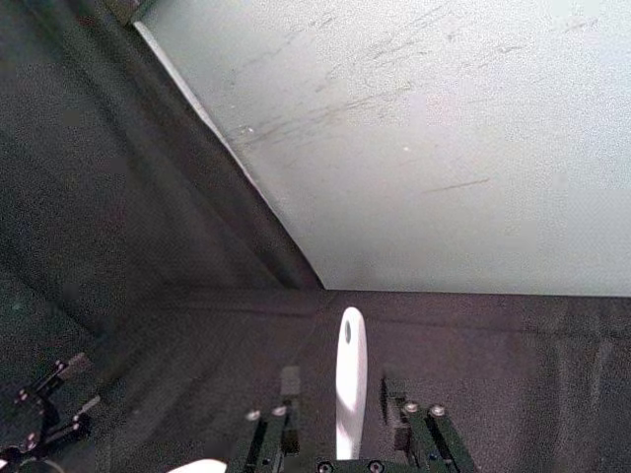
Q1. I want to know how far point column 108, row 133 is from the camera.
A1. about 817 mm

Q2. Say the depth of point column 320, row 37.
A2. about 616 mm

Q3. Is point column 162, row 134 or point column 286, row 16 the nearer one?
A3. point column 286, row 16

